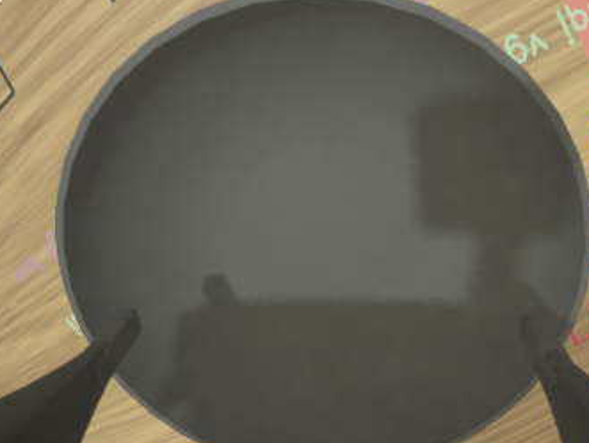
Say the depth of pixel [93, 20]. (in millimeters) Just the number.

158

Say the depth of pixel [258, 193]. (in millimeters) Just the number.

173

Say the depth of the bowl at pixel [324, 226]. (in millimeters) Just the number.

176

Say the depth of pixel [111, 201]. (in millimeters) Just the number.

152

